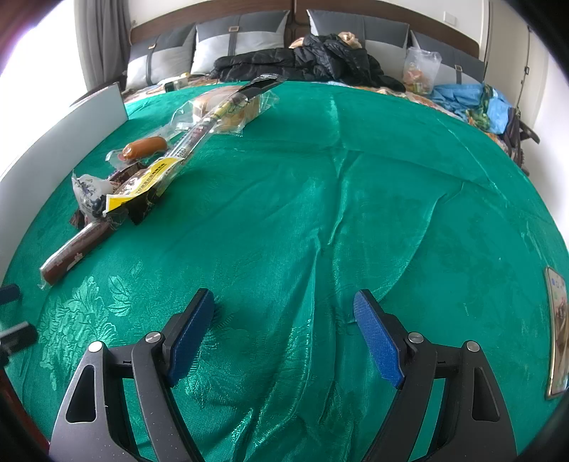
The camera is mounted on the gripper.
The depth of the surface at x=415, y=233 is 0.14 metres.
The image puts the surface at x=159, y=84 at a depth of 0.94 metres.
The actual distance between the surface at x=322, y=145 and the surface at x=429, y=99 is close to 1.07 metres.
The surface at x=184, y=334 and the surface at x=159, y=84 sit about 1.47 metres from each other.
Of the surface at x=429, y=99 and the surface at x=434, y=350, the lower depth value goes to the surface at x=434, y=350.
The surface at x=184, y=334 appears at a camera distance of 0.07 metres.
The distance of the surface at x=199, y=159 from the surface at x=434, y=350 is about 0.24 metres.
